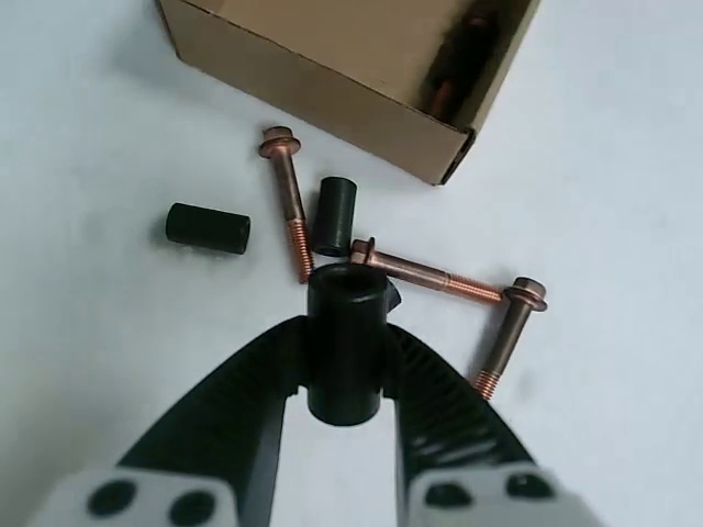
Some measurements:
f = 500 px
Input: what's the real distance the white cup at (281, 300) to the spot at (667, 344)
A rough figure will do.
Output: There isn't a white cup in this view.
